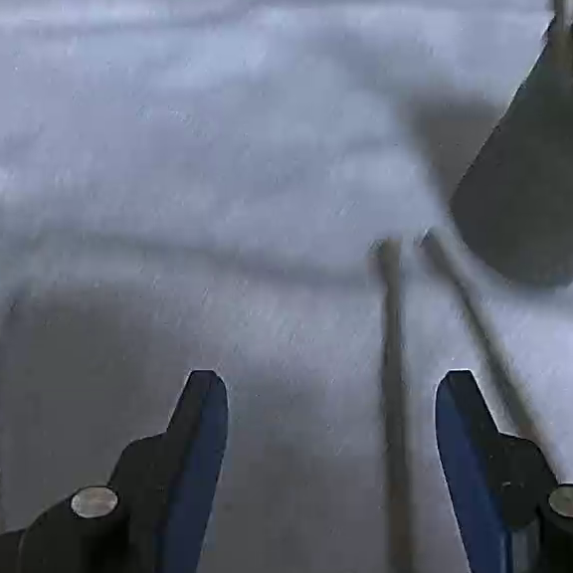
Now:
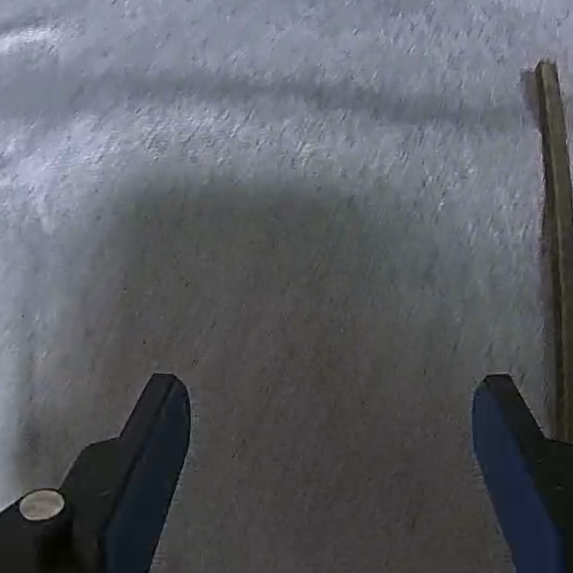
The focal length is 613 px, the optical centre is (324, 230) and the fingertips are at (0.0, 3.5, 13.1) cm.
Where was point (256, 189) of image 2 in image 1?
[170, 328]
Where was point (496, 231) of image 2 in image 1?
[347, 369]
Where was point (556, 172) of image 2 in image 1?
[393, 326]
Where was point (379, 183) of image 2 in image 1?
[262, 328]
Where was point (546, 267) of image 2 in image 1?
[383, 398]
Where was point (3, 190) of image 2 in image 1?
out of view
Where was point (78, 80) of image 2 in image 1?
[23, 225]
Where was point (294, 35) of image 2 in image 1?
[197, 202]
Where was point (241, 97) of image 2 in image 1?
[157, 253]
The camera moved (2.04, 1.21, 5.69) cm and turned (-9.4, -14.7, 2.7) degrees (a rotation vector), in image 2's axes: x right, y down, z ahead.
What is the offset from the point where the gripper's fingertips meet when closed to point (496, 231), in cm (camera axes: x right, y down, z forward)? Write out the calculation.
In image 1: (347, 369)
Lens distortion: too large to triangulate
Estimated depth ≈ 16.3 cm
Right of the camera = (x - centre x) * depth / focal length = (496 - 324) * 16.3 / 613 = 4.6 cm
Down from the camera = (y - centre y) * depth / focal length = (231 - 230) * 16.3 / 613 = 0.0 cm
From the fingertips = (right, down, depth) - fingertips = (4.6, 0.0, 16.3) - (0.0, 3.5, 13.1) = (4.6, -3.5, 3.2) cm
Between the fingers? no
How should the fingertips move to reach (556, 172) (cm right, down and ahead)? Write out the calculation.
In image 1: (393, 326)
Lens distortion: too large to triangulate
Estimated depth ≈ 17.0 cm
Right of the camera ≈ 6.8 cm
Down from the camera ≈ -1.7 cm
From the fingertips = (right, down, depth) - fingertips = (6.8, -1.7, 17.0) - (0.0, 3.5, 13.1) = (6.8, -5.2, 3.9) cm
Between the fingers? no
